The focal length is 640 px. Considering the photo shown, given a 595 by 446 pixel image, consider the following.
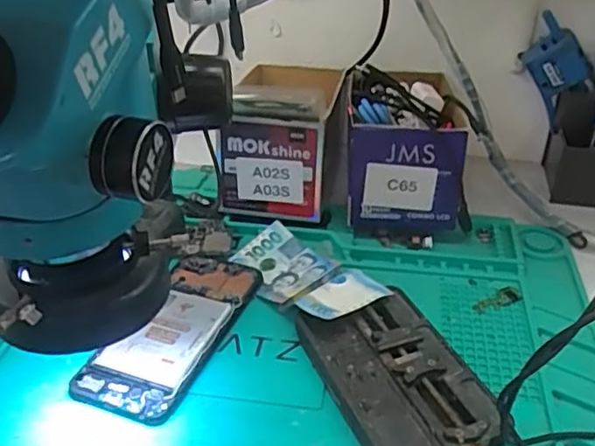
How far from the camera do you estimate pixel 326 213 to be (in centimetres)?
59.8

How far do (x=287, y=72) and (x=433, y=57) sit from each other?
0.512 feet

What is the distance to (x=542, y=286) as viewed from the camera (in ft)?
1.697

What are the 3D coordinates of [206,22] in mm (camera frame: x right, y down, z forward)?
(-57, -125, 395)

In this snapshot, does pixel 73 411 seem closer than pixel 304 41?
Yes

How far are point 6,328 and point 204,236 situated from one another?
0.263 m

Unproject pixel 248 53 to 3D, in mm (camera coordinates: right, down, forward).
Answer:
(-52, -181, 681)

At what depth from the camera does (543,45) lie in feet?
2.016

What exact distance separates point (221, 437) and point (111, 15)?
0.874 feet

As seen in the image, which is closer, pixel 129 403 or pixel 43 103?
pixel 43 103

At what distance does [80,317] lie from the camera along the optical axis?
30.9cm

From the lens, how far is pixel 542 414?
1.359ft

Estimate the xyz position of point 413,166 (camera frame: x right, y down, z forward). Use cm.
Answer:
(9.7, -4.7, 53.2)

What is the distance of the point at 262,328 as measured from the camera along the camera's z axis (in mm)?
470

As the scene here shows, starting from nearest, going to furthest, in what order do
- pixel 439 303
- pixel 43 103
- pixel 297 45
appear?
pixel 43 103
pixel 439 303
pixel 297 45

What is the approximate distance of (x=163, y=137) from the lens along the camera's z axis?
0.249 metres

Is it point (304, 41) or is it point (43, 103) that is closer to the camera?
point (43, 103)

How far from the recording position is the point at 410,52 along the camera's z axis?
64.6 centimetres

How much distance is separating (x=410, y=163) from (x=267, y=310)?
0.171 m

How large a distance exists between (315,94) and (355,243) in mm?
137

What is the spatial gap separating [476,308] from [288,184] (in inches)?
7.40

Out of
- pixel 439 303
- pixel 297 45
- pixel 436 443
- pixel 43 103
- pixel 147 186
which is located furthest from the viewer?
pixel 297 45

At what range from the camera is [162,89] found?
0.389m
